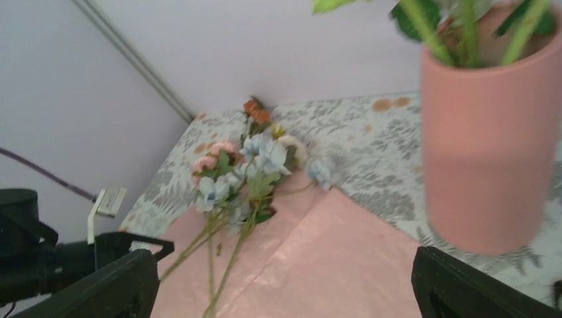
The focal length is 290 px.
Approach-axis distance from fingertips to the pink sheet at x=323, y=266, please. 25.5 centimetres
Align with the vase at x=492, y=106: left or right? right
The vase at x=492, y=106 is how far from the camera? 19.8 centimetres
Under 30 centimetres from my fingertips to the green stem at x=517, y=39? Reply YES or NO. YES
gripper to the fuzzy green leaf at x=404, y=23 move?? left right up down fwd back right 8.1 centimetres, up 7.4 centimetres, forward 15.5 centimetres
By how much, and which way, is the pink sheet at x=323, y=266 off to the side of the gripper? right 5.4 centimetres
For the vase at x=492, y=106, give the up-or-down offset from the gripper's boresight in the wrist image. up 2.2 centimetres
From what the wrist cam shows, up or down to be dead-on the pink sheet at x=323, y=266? down
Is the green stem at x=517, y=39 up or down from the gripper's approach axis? up
